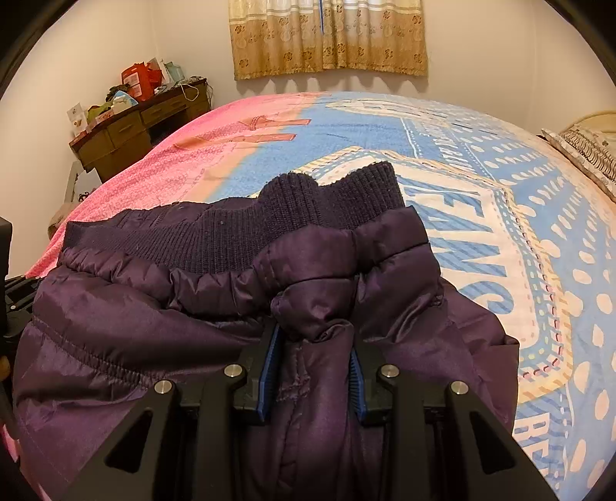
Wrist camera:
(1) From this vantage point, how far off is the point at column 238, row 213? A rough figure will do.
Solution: The camera is 14 centimeters from the point at column 238, row 213.
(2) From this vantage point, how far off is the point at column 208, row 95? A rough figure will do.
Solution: The camera is 140 centimeters from the point at column 208, row 95.
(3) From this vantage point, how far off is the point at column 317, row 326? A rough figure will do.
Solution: The camera is 10 centimeters from the point at column 317, row 326.
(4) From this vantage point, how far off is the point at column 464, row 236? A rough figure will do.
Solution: The camera is 17 centimeters from the point at column 464, row 236.
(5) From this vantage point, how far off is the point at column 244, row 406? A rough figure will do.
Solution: The camera is 6 centimeters from the point at column 244, row 406.
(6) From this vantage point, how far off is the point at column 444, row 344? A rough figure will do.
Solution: The camera is 9 centimeters from the point at column 444, row 344.
